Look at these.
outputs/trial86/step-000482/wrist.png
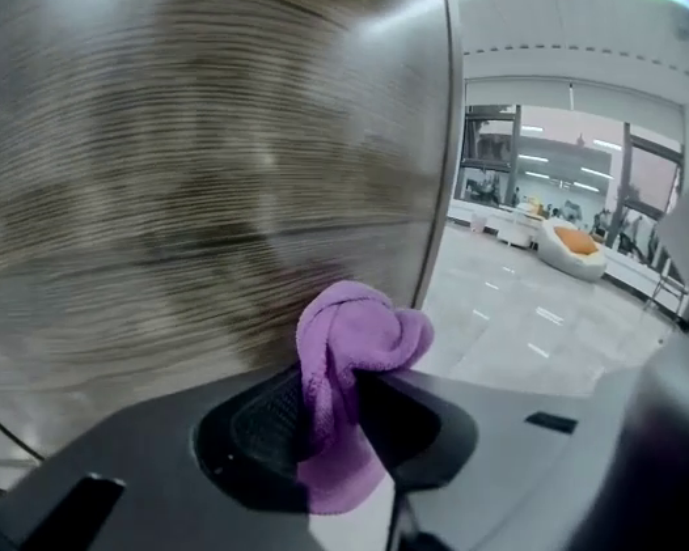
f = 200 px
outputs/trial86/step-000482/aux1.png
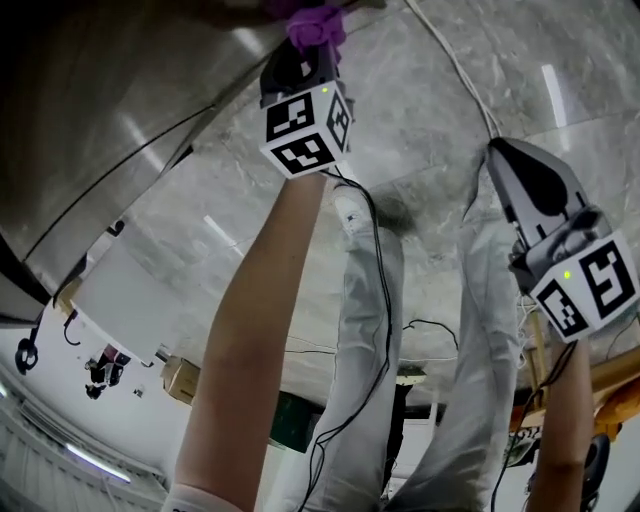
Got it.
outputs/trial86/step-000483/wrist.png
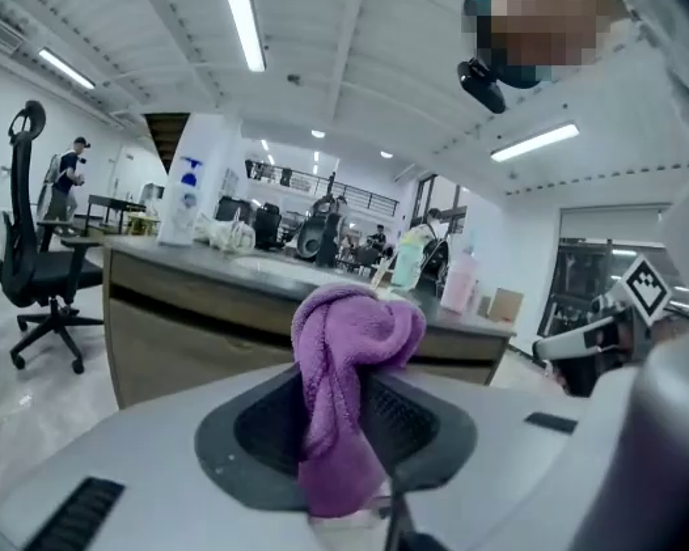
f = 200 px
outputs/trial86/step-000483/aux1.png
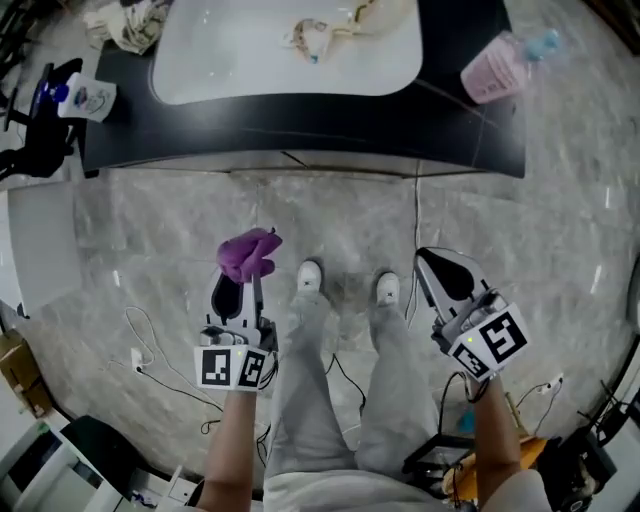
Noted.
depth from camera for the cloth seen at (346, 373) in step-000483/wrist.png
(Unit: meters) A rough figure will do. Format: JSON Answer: {"answer_m": 0.1}
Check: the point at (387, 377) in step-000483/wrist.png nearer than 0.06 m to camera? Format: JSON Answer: {"answer": false}
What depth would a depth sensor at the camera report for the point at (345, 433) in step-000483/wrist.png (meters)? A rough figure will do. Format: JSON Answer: {"answer_m": 0.1}
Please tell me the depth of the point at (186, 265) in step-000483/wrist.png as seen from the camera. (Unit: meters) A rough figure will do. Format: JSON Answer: {"answer_m": 0.2}
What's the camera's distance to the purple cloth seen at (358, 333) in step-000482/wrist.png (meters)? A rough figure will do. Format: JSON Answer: {"answer_m": 0.1}
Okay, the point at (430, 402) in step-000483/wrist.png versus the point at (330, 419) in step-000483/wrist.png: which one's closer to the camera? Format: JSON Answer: {"answer": "point at (430, 402) in step-000483/wrist.png"}
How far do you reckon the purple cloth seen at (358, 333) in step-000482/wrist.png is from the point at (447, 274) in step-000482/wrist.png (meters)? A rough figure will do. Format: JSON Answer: {"answer_m": 1.2}
